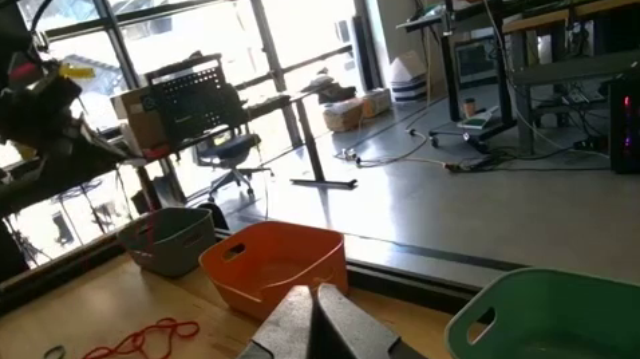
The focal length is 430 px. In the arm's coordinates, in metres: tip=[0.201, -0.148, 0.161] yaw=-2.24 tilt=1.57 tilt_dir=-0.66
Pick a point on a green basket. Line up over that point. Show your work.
Green basket: pixel (587, 336)
Where the gripper would land: below the picture
Gap right in the picture ≈ 0.151 m
Gap up in the picture ≈ 0.137 m
Picture right, in the arm's axes = (cos(yaw), sin(yaw)) = (cos(-2.24), sin(-2.24)) = (-0.620, -0.784)
Picture up, in the arm's axes = (-sin(yaw), cos(yaw)) = (0.784, -0.620)
Move = gap right · picture right + gap up · picture up = 0.151 · (-0.620, -0.784) + 0.137 · (0.784, -0.620) = (0.014, -0.203) m
Target = tip + move = (0.201, -0.148) + (0.014, -0.203) = (0.215, -0.351) m
Length of the move = √(0.014² + (-0.203)²) = 0.203 m
Lined up before moving (within 0.02 m)? 0.203 ≥ 0.02, so no
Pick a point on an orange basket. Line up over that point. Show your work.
Orange basket: pixel (275, 256)
Where the gripper would land: below the picture
Gap right in the picture ≈ -0.056 m
Gap up in the picture ≈ 0.377 m
Picture right, in the arm's axes = (cos(yaw), sin(yaw)) = (cos(-2.24), sin(-2.24)) = (-0.620, -0.784)
Picture up, in the arm's axes = (-sin(yaw), cos(yaw)) = (0.784, -0.620)
Move = gap right · picture right + gap up · picture up = -0.056 · (-0.620, -0.784) + 0.377 · (0.784, -0.620) = (0.330, -0.190) m
Target = tip + move = (0.201, -0.148) + (0.330, -0.190) = (0.531, -0.338) m
Length of the move = √(0.330² + (-0.190)²) = 0.381 m
Lined up before moving (within 0.02 m)? 0.381 ≥ 0.02, so no
